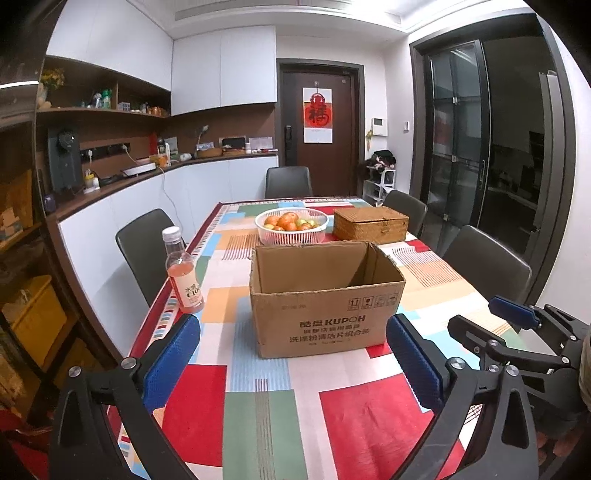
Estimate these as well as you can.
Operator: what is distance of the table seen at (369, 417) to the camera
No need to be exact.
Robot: Somewhere near 0.25 m.
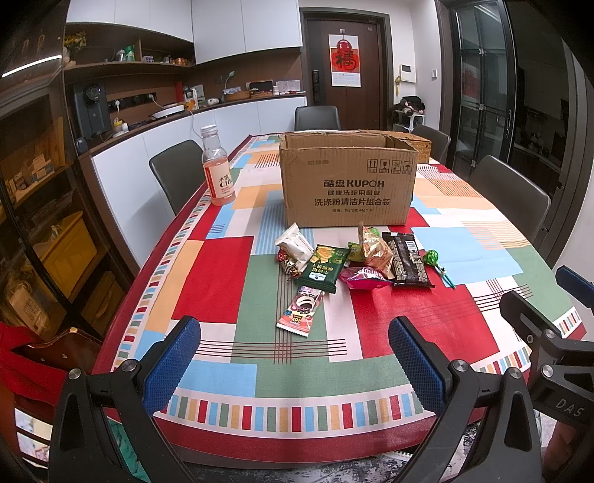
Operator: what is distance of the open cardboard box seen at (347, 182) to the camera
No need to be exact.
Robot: Somewhere near 0.35 m.
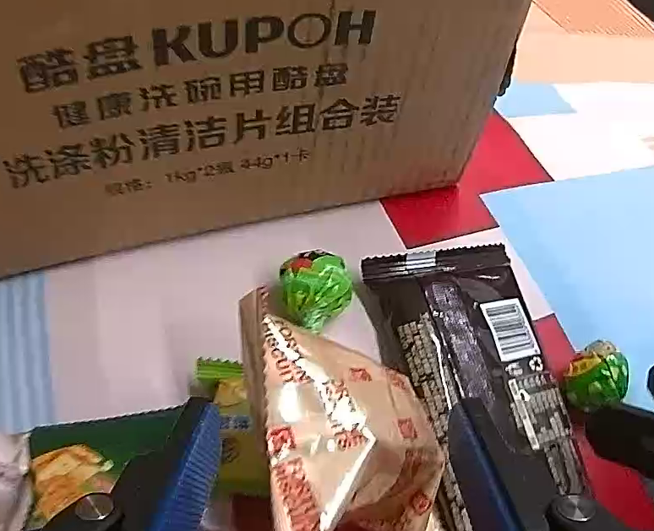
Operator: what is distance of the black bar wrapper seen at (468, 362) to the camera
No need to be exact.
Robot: Somewhere near 0.16 m.
